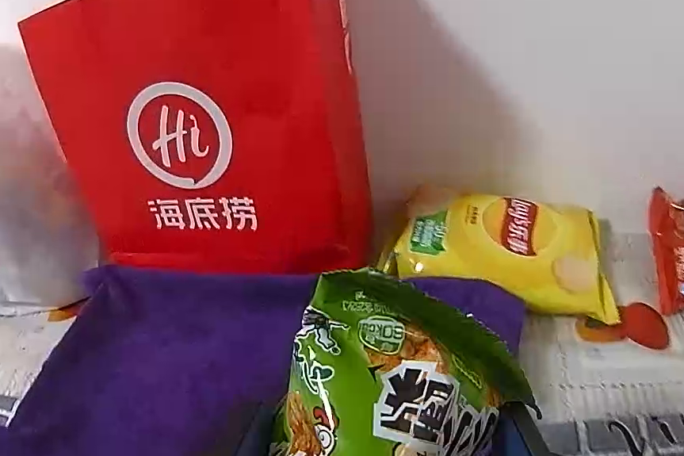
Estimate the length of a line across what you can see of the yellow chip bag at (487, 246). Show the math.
Actual span ≈ 16.0 cm
Opposite edges: (403, 232), (601, 267)
Span in the image = √((601 − 403)² + (267 − 232)²) = 201 px
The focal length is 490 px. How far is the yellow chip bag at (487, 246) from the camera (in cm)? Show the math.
Depth = focal length × actual span ÷ span in the image = 490 × 16.0 ÷ 201 = 39.0 cm
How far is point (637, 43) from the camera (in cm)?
32.3
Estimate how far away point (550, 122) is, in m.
0.38
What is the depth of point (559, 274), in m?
0.36
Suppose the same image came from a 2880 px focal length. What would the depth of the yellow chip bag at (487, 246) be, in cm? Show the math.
Depth = focal length × actual span ÷ span in the image = 2880 × 16.0 ÷ 201 = 229.3 cm
